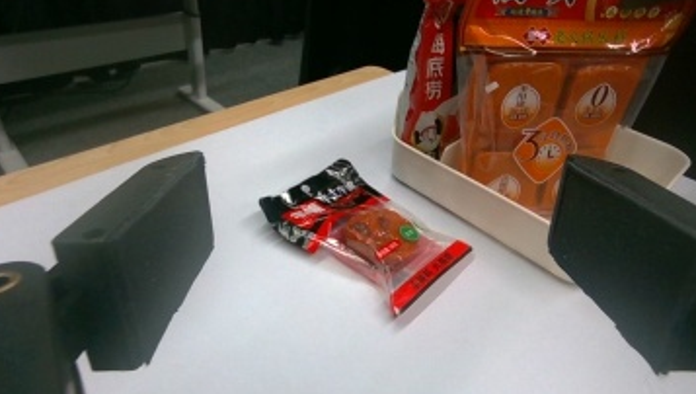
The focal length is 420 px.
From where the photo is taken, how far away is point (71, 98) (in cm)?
187.5

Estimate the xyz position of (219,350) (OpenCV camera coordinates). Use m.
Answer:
(-0.081, 0.097, 0.266)

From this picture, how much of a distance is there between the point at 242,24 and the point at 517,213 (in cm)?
249.6

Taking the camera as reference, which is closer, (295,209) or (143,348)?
(143,348)

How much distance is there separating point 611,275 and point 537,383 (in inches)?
9.06

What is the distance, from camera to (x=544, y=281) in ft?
1.15

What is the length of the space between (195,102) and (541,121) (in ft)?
6.02

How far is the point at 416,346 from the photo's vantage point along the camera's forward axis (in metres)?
0.28

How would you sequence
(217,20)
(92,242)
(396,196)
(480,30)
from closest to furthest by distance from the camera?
(92,242) < (480,30) < (396,196) < (217,20)

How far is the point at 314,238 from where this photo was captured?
0.34 metres

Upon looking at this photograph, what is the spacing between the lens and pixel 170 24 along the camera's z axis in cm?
172.4

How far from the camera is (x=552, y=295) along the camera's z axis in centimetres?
33.6

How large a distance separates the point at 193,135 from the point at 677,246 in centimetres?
49.2

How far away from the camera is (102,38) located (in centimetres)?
157.3

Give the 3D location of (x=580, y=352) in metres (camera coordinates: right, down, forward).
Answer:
(0.165, 0.110, 0.296)

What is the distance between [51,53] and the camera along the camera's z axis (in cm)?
147.5

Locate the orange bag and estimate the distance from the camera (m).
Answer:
(546,88), 0.337 m

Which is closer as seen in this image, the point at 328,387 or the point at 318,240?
the point at 328,387

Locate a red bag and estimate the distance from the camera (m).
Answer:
(433, 71), 0.376 m

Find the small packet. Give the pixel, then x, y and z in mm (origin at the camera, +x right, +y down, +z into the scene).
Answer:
(371, 231), at (19, 27, 340)
